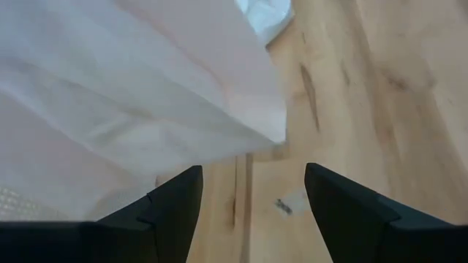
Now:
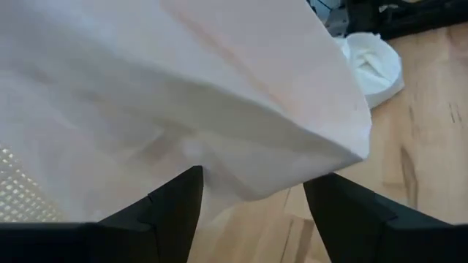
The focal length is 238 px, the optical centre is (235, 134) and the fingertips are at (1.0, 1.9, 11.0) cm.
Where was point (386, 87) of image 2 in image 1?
[282, 18]
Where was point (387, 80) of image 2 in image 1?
[282, 11]
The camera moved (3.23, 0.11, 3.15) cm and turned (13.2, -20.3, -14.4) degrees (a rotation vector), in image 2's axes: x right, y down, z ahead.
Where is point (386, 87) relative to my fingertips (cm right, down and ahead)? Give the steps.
Match in image 1: (282, 18)
Lens distortion: small, but the point shifts too little to triangulate reliably
Estimated depth ≈ 27.3 cm
Right of the camera ≈ 17.5 cm
Down from the camera ≈ -5.4 cm
From the fingertips = (right, down, depth) - fingertips = (17.5, -5.4, 27.3) - (1.0, 1.9, 11.0) = (16.5, -7.3, 16.3) cm
Between the fingers? no
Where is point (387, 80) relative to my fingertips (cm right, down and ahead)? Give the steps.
Match in image 1: (282, 11)
Lens distortion: small, but the point shifts too little to triangulate reliably
Estimated depth ≈ 28.1 cm
Right of the camera ≈ 18.2 cm
Down from the camera ≈ -6.4 cm
From the fingertips = (right, down, depth) - fingertips = (18.2, -6.4, 28.1) - (1.0, 1.9, 11.0) = (17.2, -8.3, 17.1) cm
Between the fingers? no
